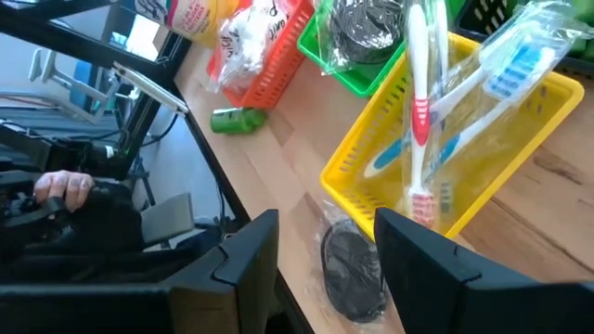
Q1. How far must I push the gripper forward so the fingertips line up with the green basket @ x=362, y=79? Report lengths in cm. A rough figure will do.
A1. 20 cm

Q2. Relative to my fingertips, how far to the side is the green basket @ x=362, y=79? Report lengths in cm. A rough figure will do.
A2. right 5 cm

Q3. Is the small green bottle @ x=236, y=121 positioned less than 82 cm from the arm's fingertips? (yes/no)
A3. yes

Q4. Does the direction the gripper faces take it within 5 cm of the yellow basket @ x=362, y=194? (yes/no)
A4. no

